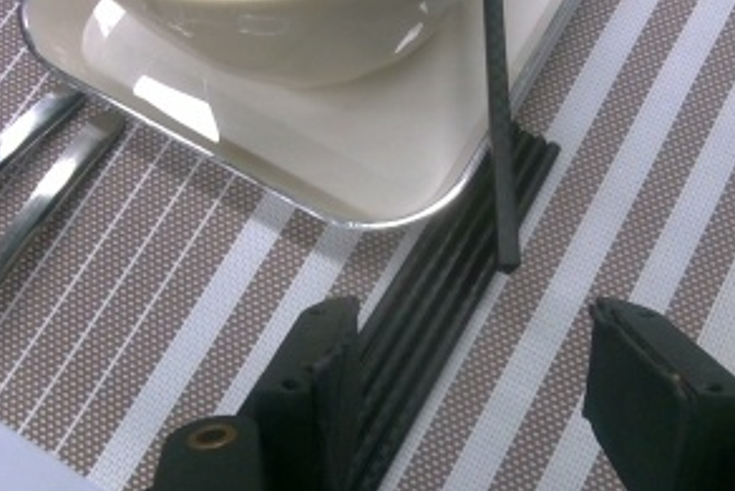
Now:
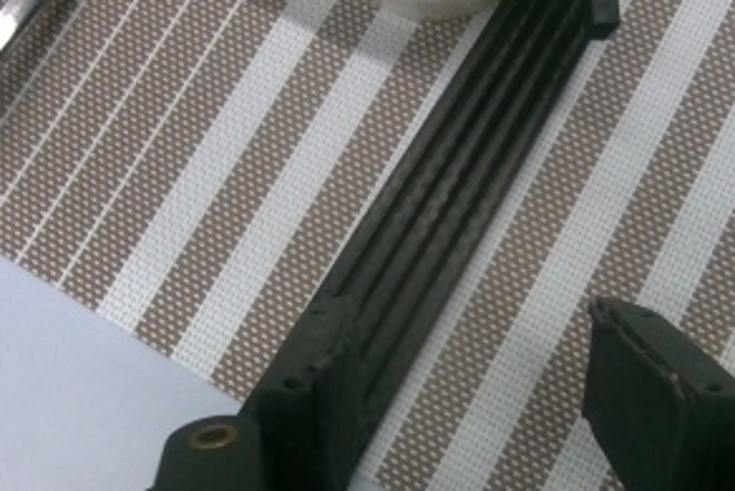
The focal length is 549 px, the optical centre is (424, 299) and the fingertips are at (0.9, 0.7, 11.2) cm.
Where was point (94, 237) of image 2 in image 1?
[87, 411]
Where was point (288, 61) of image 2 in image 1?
[255, 258]
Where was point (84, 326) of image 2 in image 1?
out of view
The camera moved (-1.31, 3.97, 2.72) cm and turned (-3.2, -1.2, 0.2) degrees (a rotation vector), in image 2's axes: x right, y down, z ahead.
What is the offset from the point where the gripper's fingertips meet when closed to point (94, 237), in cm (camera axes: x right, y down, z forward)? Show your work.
In image 1: (87, 411)
Lens distortion: small
With the camera's turn undone = (87, 411) rotated by (3.2, 1.2, -0.2) degrees = (106, 379)
Shift in y = 379 - 237 = 142 px
Pixels from centre = 379 - 299 = 80 px
Depth = (focal length × move down - pixels from centre × move ahead) / shift = (549 × 3.97 - 80 × 2.72) / 142 = (2179.53 - 217.6) / 142 = 1961.93 / 142 = 13.8 cm
Right of the camera = (x - centre x) × depth / focal length = (94 - 424) × 13.8 / 549 = -8.3 cm
Down from the camera = (y - centre y) × depth / focal length = (237 - 299) × 13.8 / 549 = -1.6 cm
From the fingertips = (right, down, depth) - fingertips = (-8.3, -1.6, 13.8) - (0.9, 0.7, 11.2) = (-9.2, -2.3, 2.6) cm
Between the fingers? no
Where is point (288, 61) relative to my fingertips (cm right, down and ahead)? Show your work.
In image 1: (255, 258)
Lens distortion: small
With the camera's turn undone = (255, 258) rotated by (3.2, 1.2, -0.2) degrees = (266, 228)
Shift in y = 228 - 61 = 167 px
Pixels from centre = 228 - 299 = -71 px
Depth = (focal length × move down - pixels from centre × move ahead) / shift = (549 × 3.97 - (-71) × 2.72) / 167 = (2179.53 - (-193.12)) / 167 = 2372.65 / 167 = 14.2 cm
Right of the camera = (x - centre x) × depth / focal length = (288 - 424) × 14.2 / 549 = -3.5 cm
Down from the camera = (y - centre y) × depth / focal length = (61 - 299) × 14.2 / 549 = -6.2 cm
From the fingertips = (right, down, depth) - fingertips = (-3.5, -6.2, 14.2) - (0.9, 0.7, 11.2) = (-4.4, -6.9, 3.0) cm
Between the fingers? no
